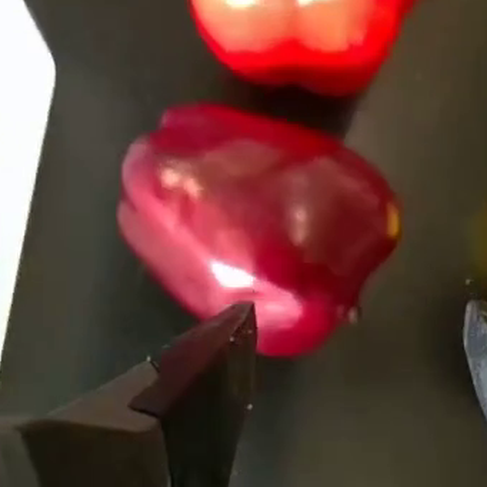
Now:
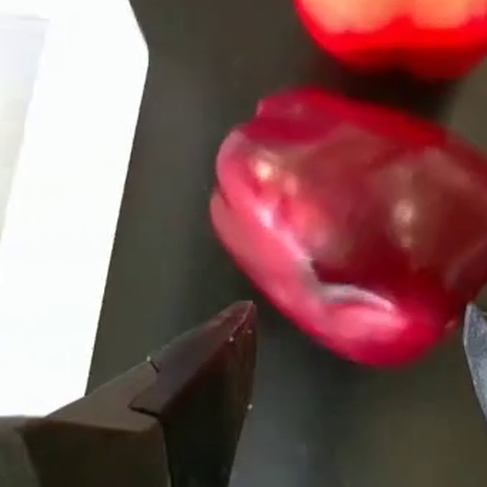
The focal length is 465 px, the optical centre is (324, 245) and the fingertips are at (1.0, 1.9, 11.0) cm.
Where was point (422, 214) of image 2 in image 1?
[313, 216]
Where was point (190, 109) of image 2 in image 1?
[98, 120]
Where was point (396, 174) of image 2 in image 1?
[289, 181]
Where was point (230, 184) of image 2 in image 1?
[136, 191]
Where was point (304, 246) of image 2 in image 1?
[207, 246]
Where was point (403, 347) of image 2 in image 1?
[302, 334]
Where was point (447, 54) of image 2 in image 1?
[334, 77]
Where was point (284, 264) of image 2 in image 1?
[189, 263]
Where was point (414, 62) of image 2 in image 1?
[306, 80]
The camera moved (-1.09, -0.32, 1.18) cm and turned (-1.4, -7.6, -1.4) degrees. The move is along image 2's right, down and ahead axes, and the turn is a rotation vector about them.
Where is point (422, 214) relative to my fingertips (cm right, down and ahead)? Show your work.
Match in image 1: (313, 216)
Lens distortion: small
With the camera's turn undone = (313, 216) rotated by (1.4, 7.6, 1.4) degrees = (376, 205)
Disparity in x = 376 - 422 = -46 px
Pixels from centre = 376 - 324 = 52 px
Depth = (focal length * move right - pixels from centre * move ahead) / disparity = (465 * (-1.09) - 52 * 1.18) / (-46) = (-506.85 - 61.36) / (-46) = -568.21 / (-46) = 12.4 cm
Right of the camera = (x - centre x) * depth / focal length = (422 - 324) * 12.4 / 465 = 2.6 cm
Down from the camera = (y - centre y) * depth / focal length = (214 - 245) * 12.4 / 465 = -0.8 cm
From the fingertips = (right, down, depth) - fingertips = (2.6, -0.8, 12.4) - (1.0, 1.9, 11.0) = (1.6, -2.7, 1.4) cm
If I closed now, would that point be between the fingertips? no
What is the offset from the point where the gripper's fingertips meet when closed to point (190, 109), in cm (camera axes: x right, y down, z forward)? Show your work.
Match in image 1: (98, 120)
Lens distortion: small, but the parallax is too slight for a reliable depth
Depth: about 17.7 cm
Right of the camera = (x - centre x) * depth / focal length = (190 - 324) * 17.7 / 465 = -5.1 cm
Down from the camera = (y - centre y) * depth / focal length = (109 - 245) * 17.7 / 465 = -5.2 cm
From the fingertips = (right, down, depth) - fingertips = (-5.1, -5.2, 17.7) - (1.0, 1.9, 11.0) = (-6.1, -7.1, 6.7) cm
If I closed now, would that point be between the fingertips? no
